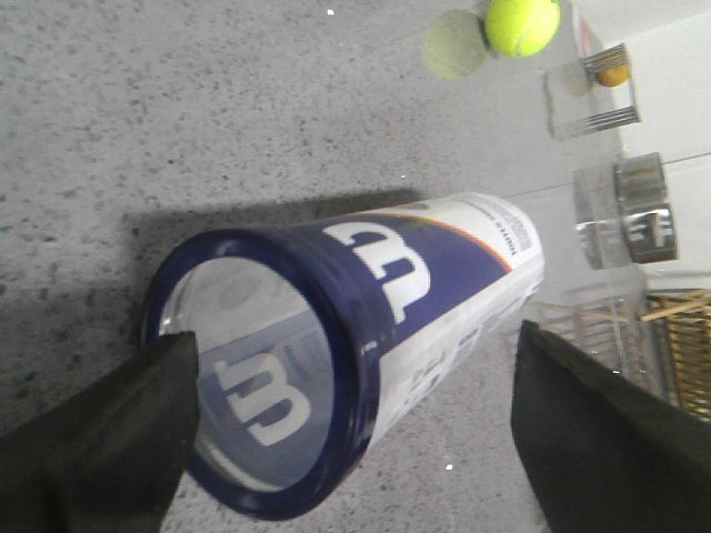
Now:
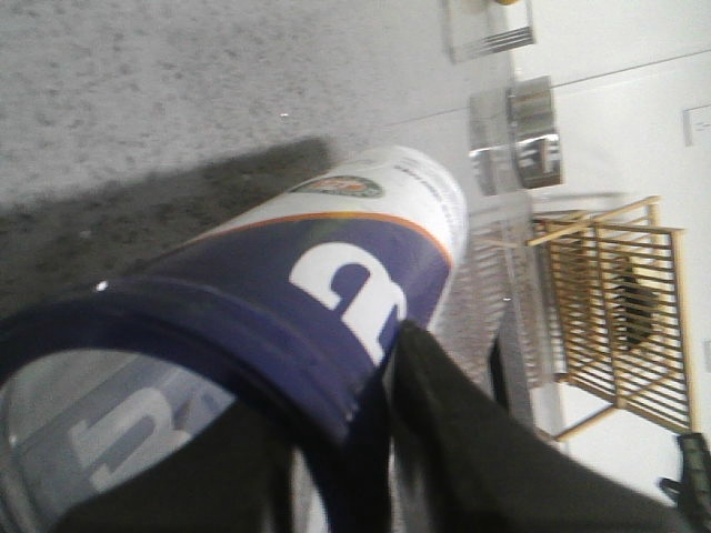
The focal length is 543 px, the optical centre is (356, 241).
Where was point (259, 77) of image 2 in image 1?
[386, 148]
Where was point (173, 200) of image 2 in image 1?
hidden
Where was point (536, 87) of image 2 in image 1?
[644, 163]
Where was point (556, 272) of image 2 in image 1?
[675, 353]
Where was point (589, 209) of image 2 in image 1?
[709, 288]
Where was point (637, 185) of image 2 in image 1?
out of view
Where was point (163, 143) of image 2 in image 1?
[324, 191]
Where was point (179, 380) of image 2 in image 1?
hidden
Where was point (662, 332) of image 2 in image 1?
out of view
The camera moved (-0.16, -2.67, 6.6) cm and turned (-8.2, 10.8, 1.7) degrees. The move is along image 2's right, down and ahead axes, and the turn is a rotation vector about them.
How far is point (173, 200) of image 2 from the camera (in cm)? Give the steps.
Match in image 1: hidden, so can't triangulate
Depth ~ 17.7 cm
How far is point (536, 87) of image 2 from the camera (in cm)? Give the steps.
Match in image 1: (644, 163)
Lens distortion: small
Corrected for the turn = (644, 163) rotated by (8.2, -10.8, -1.7) degrees = (527, 84)
Disparity in x = 527 - 536 = -9 px, too small to triangulate
Depth ~ 114.0 cm
